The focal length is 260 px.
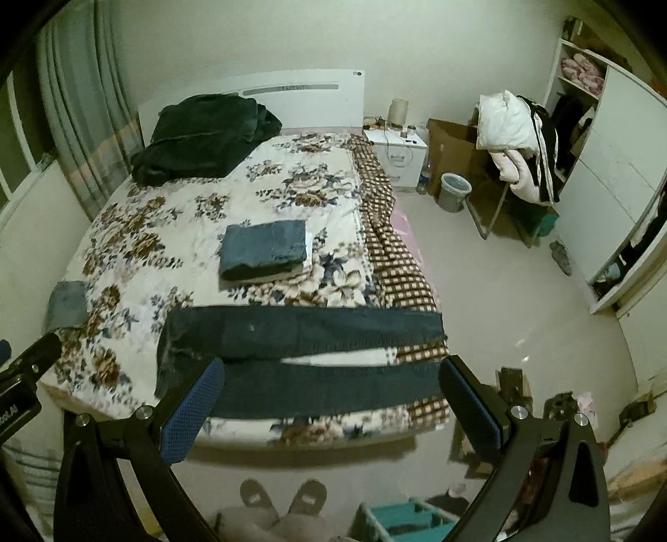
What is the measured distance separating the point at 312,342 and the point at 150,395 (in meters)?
0.52

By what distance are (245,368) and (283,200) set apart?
2.302 ft

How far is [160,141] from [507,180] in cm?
208.3

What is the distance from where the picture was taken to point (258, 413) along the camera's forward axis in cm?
57.0

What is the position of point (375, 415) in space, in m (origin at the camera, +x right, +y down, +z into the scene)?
(0.110, 0.338, 0.578)

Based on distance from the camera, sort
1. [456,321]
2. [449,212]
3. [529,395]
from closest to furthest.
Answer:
[529,395] → [456,321] → [449,212]

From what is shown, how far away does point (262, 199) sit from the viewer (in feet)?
3.42

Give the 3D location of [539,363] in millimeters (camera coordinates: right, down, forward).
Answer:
(1224, 483, 1088)

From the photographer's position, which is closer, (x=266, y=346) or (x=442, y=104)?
(x=266, y=346)

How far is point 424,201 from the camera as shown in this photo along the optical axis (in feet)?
6.06

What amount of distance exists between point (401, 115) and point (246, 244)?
1617mm

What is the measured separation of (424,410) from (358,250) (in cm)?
53.9

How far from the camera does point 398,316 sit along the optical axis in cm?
70.8

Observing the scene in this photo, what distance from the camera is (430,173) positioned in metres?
1.77

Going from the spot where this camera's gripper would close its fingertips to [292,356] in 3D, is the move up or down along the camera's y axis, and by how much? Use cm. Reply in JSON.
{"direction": "down", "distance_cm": 16.0}

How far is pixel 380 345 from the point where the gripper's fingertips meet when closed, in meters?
0.57

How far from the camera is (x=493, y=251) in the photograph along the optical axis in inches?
62.29

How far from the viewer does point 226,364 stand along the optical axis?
0.63 metres

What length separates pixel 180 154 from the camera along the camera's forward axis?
1.11 m

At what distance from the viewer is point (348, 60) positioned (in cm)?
128.5

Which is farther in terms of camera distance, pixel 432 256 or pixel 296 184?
pixel 432 256

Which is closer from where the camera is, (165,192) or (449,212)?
(165,192)

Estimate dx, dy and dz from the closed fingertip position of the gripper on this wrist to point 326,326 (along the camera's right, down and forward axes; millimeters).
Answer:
(-16, 86, 565)

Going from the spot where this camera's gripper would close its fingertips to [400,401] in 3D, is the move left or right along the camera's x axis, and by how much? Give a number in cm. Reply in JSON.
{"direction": "right", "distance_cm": 17.5}

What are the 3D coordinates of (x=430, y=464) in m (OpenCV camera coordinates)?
(0.411, 0.764, 0.817)

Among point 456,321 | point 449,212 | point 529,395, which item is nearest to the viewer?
point 529,395

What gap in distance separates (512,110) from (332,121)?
4.168 feet
